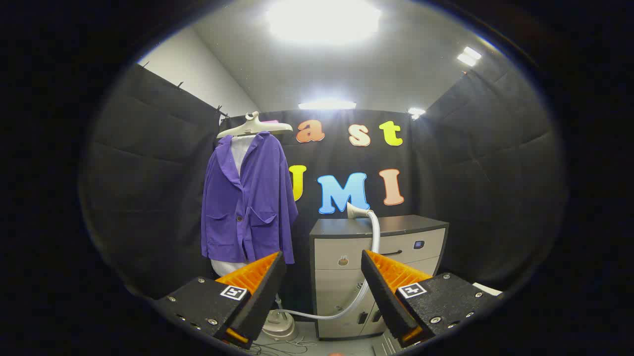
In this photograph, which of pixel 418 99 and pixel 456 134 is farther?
pixel 418 99

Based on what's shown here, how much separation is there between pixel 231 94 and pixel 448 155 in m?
3.146

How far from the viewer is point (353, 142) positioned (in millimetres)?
1210

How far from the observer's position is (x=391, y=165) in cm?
111.3

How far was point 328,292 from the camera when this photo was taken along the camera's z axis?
49.5 cm

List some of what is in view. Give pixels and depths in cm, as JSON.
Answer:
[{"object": "purple jacket", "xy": [247, 198], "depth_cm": 53.1}, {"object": "cabinet", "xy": [396, 225], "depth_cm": 57.5}]

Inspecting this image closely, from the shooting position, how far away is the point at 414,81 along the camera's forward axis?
1968 millimetres

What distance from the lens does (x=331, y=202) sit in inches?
43.70

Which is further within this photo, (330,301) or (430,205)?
(430,205)

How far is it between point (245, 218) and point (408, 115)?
4.727ft

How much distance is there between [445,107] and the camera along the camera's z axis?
26.27 inches

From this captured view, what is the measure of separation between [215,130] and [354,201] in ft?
4.767

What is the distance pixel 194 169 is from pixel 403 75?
3.260 metres

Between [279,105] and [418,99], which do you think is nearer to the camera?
[418,99]

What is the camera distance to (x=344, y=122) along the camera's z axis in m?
1.264

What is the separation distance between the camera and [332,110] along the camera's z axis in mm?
1304

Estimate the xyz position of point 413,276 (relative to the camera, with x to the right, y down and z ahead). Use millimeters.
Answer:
(62, 72, 80)

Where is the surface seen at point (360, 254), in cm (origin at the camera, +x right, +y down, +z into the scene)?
(12.9, 27.3, 49.4)
